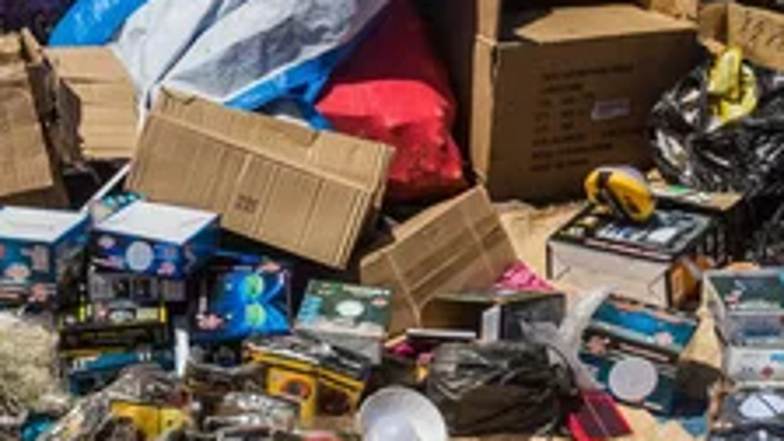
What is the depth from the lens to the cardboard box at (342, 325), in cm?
462.1
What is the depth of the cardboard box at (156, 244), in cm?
460.2
